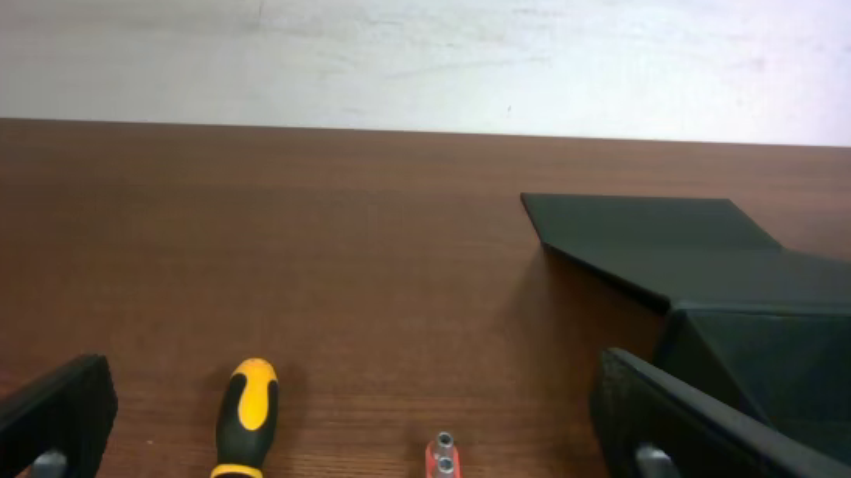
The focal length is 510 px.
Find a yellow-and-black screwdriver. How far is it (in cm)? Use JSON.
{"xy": [249, 408], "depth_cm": 24.8}
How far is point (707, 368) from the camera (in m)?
0.223
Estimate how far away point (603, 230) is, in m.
0.443
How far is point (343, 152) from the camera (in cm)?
57.2
